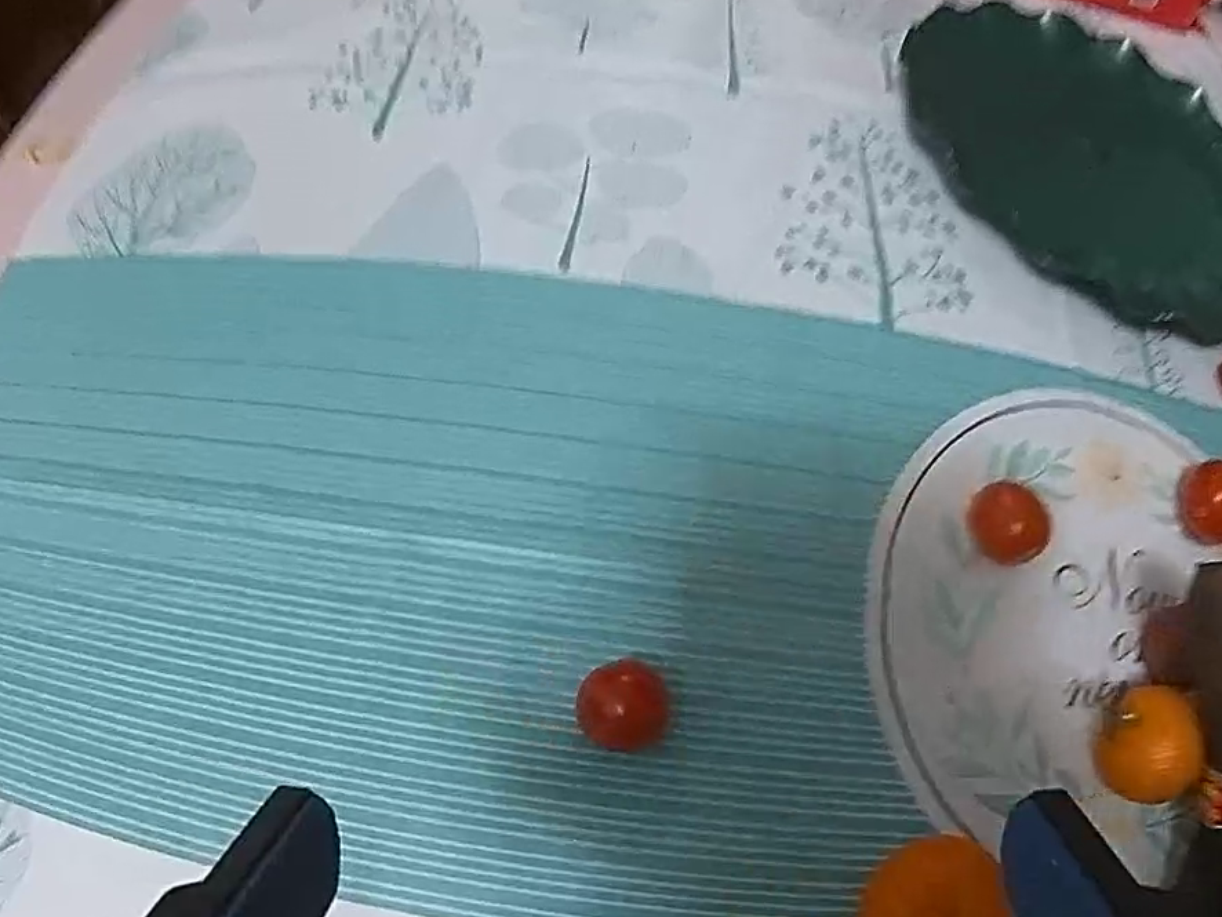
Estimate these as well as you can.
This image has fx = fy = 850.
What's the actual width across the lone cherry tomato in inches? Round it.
1 inch

